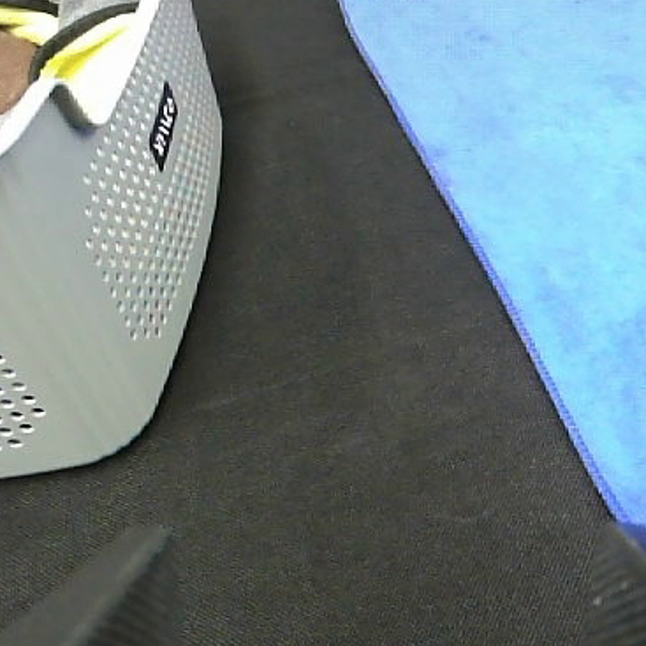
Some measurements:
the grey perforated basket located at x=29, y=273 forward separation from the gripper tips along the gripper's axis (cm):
24
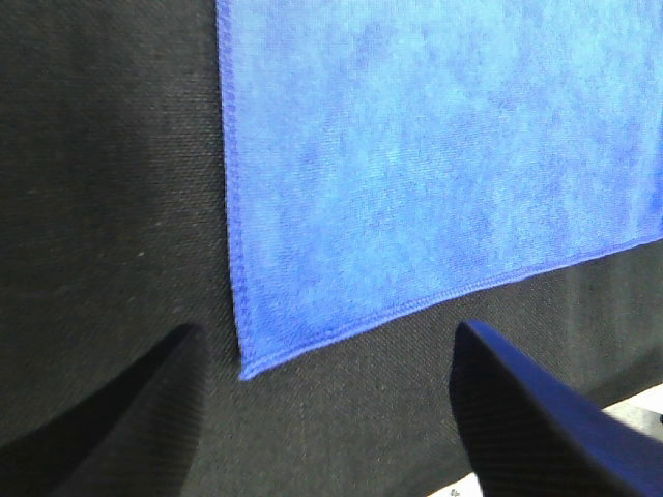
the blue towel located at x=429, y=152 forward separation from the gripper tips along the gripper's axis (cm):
13
